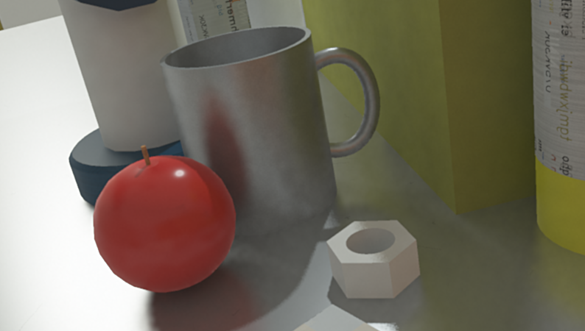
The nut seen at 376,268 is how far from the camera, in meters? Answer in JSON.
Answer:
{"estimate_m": 0.290}
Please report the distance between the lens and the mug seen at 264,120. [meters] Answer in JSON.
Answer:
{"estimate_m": 0.346}
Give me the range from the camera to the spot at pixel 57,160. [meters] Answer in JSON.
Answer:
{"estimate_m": 0.564}
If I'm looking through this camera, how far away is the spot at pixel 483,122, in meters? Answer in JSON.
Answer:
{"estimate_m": 0.336}
